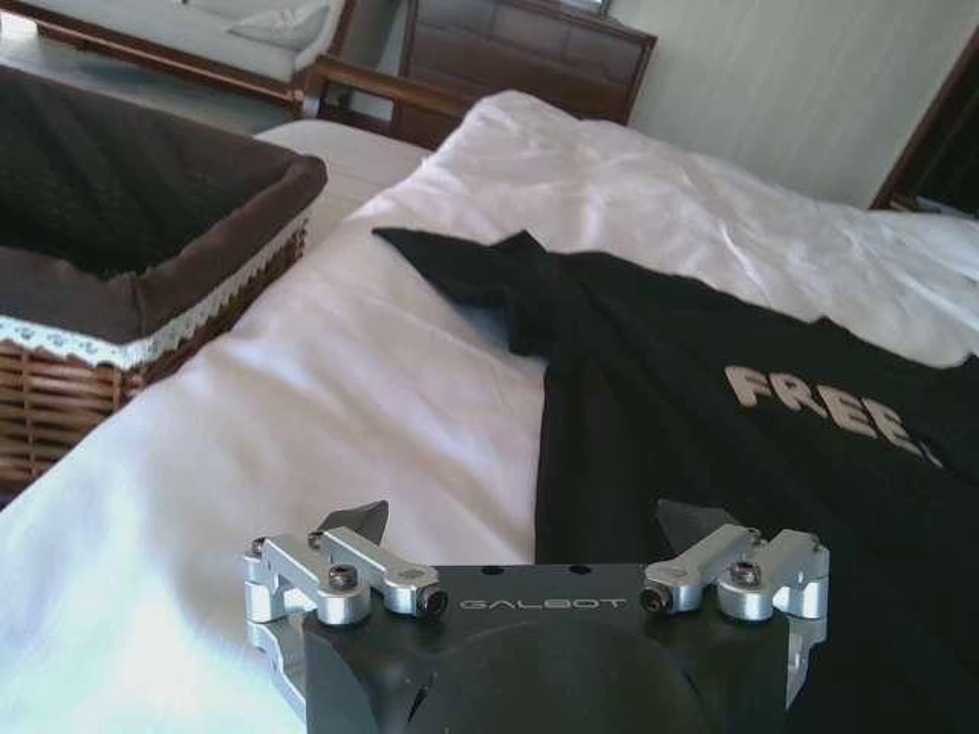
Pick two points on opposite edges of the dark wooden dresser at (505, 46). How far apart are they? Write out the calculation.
Physical span ~ 107.5 cm
Edge pixels: (405, 29), (643, 71)
Apparent span = sqrt((643 - 405)**2 + (71 - 29)**2) = 242 px
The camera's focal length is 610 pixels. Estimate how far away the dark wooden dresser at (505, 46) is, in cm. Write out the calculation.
Depth = focal length * physical span / apparent span = 610 * 107.5 / 242 = 271.0 cm
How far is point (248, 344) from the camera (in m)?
0.30
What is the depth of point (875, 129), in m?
3.08
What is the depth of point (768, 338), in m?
0.55
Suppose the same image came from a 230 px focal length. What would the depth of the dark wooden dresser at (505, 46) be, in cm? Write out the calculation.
Depth = focal length * physical span / apparent span = 230 * 107.5 / 242 = 102.2 cm
